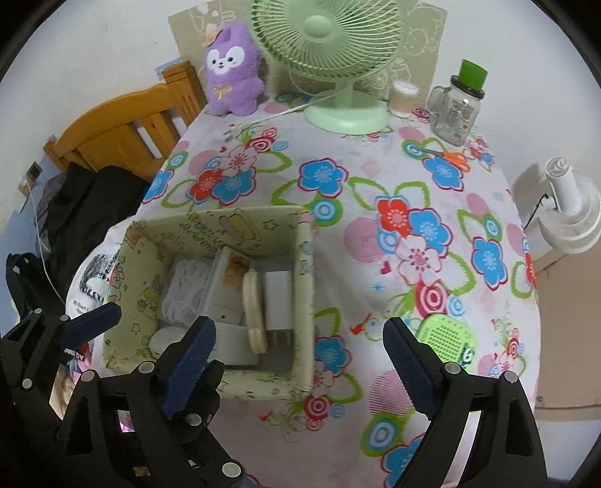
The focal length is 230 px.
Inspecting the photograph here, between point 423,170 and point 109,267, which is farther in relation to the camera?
point 109,267

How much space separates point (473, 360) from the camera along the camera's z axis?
20.6cm

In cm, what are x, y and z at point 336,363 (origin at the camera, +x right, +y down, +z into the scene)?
(4.0, 11.4, 22.7)

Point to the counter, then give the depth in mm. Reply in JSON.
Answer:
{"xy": [375, 286], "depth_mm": 259}

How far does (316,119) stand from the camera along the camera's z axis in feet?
1.261

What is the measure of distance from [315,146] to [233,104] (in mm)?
215

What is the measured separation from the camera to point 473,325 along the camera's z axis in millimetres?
224

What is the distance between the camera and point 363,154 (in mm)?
350

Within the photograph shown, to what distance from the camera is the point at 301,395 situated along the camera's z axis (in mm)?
134

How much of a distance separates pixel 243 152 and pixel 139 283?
0.906ft

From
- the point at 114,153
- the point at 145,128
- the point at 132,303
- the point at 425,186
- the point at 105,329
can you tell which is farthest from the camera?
the point at 114,153

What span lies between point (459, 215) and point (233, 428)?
42.1 centimetres

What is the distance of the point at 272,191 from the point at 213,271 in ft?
0.502

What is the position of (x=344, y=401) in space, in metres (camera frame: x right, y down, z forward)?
(0.049, 0.153, 0.208)

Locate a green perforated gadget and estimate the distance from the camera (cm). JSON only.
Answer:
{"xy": [446, 338], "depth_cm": 21.7}

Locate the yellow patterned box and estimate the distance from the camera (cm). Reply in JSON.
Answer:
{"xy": [304, 300], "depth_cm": 16.5}

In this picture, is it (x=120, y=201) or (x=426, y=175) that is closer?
(x=426, y=175)

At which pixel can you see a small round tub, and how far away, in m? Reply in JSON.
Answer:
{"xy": [403, 97], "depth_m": 0.352}

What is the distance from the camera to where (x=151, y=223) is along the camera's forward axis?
204 mm

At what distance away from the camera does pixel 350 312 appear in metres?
0.249

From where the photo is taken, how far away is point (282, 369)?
0.221 meters
